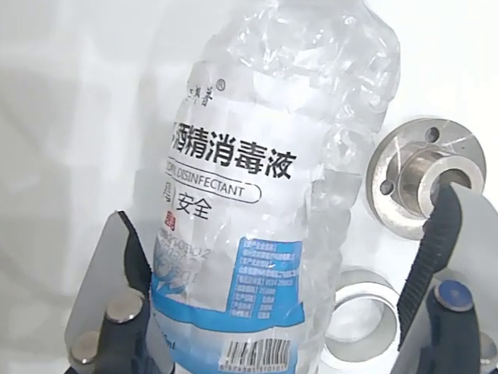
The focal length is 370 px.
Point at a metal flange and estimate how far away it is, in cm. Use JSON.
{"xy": [423, 174], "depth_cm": 15.6}
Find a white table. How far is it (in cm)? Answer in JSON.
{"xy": [13, 86], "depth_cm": 13.6}
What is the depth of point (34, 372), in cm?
16.9
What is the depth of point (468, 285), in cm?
8.0
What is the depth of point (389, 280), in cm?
18.9
